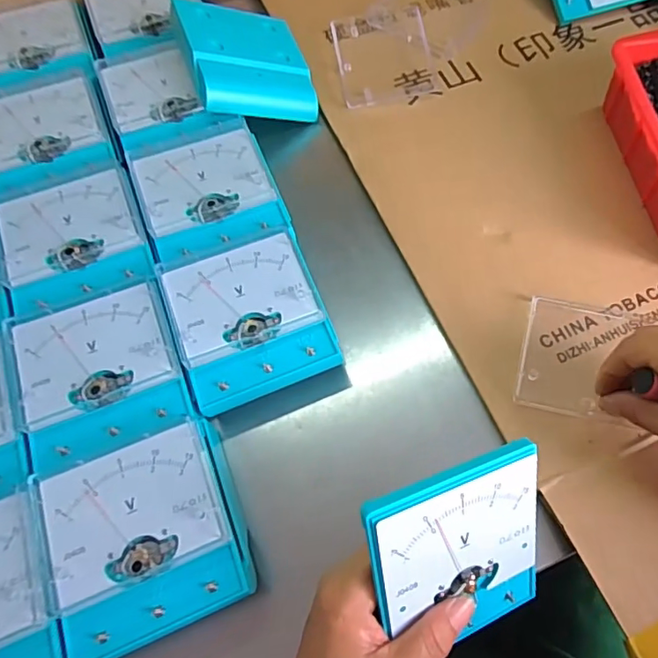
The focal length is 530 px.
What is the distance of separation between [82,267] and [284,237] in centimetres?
14.9

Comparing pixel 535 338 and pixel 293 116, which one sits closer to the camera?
pixel 535 338

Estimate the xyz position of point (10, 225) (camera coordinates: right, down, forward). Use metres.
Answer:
(-0.226, -0.074, 0.451)

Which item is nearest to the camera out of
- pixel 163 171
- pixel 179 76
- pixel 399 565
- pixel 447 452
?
pixel 399 565

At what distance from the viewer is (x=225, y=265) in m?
0.41

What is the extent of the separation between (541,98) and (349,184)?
197 mm

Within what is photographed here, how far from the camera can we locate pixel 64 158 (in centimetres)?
48.1

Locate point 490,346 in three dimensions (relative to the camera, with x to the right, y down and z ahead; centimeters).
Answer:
(12.1, 1.3, 36.7)

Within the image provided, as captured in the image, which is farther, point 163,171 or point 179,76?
point 179,76

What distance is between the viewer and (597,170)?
1.376 ft

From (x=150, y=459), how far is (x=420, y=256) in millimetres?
235

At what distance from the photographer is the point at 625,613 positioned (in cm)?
26.8

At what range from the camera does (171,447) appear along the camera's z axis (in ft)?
1.14

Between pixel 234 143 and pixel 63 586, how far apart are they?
33.3 centimetres

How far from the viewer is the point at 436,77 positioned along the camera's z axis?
0.49m

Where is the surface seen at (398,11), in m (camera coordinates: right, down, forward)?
(0.077, -0.315, 0.539)

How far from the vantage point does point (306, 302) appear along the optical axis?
0.38 metres

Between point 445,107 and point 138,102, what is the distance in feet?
0.86

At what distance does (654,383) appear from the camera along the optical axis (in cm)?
26.2

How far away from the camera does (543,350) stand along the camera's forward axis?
356 mm

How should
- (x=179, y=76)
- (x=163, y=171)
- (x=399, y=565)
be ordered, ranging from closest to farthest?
(x=399, y=565) → (x=163, y=171) → (x=179, y=76)

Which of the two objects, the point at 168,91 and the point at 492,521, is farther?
the point at 168,91

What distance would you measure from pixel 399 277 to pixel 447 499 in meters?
0.21
